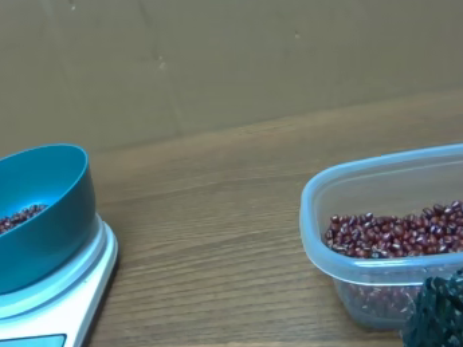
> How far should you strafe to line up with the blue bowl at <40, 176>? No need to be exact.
left 18 cm
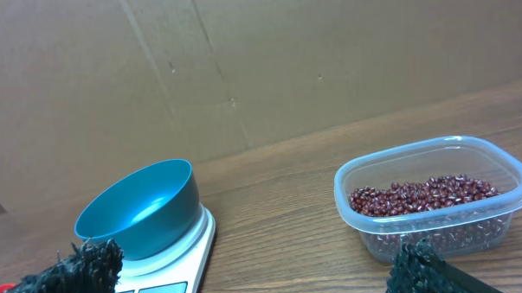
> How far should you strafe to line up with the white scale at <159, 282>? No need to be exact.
left 12 cm
